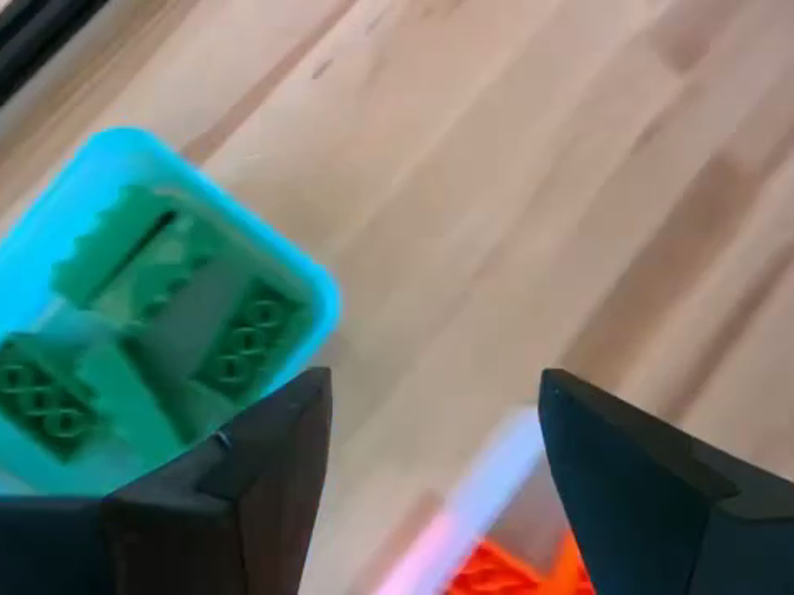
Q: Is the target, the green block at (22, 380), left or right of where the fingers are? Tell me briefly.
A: Left, that's it.
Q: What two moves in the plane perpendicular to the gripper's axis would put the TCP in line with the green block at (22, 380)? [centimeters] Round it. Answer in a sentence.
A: It's 19 cm left and 7 cm down in the gripper's frame.
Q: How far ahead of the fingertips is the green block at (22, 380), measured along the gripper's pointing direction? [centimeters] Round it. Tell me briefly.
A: The green block at (22, 380): 13 cm.
